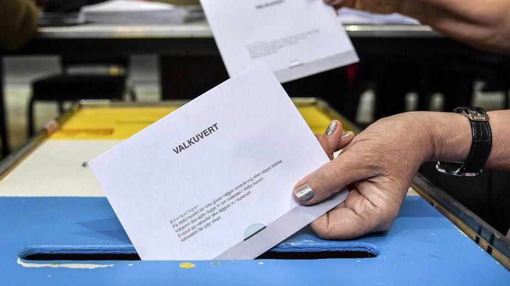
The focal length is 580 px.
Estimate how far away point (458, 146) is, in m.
0.414
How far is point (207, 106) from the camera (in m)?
0.374
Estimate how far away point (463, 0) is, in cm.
59.3
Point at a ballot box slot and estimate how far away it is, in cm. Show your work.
Location: (135, 257)
Endpoints: (20, 257), (375, 254)
Size in pixels = sqrt((375 - 20)**2 + (257 - 254)**2) = 355 px
True size ~ 24.7 cm
Distance from the camera = focal length * true size / size in pixels = 580 * 24.7 / 355 = 40.4 cm
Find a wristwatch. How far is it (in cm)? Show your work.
Location: (476, 144)
Endpoints: (462, 176), (483, 109)
Size in pixels = sqrt((483 - 462)**2 + (176 - 109)**2) = 70 px
True size ~ 5.0 cm
Distance from the camera = focal length * true size / size in pixels = 580 * 5.0 / 70 = 41.4 cm
